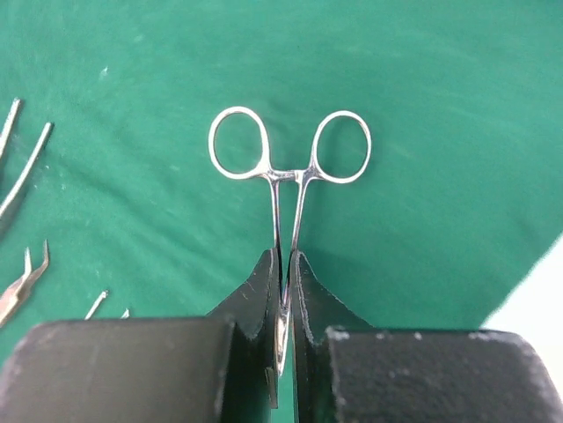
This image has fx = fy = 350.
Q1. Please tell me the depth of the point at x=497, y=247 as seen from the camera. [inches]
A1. Around 5.7 inches

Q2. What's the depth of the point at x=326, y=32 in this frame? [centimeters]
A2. Around 13.7 centimeters

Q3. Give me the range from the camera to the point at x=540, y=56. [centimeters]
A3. Around 12.6 centimeters

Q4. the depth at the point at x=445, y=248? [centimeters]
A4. Around 15.0 centimeters

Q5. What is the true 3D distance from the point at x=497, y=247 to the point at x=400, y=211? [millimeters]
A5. Around 43 millimeters

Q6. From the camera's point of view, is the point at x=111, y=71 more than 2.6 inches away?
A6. Yes

